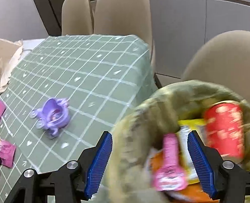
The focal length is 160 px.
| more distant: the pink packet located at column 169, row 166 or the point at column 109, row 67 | the point at column 109, row 67 |
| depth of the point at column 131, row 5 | 731 mm |
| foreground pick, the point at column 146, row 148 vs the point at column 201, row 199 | the point at column 201, row 199 |
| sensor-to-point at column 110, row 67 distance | 377 mm |
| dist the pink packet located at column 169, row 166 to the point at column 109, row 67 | 263 mm |
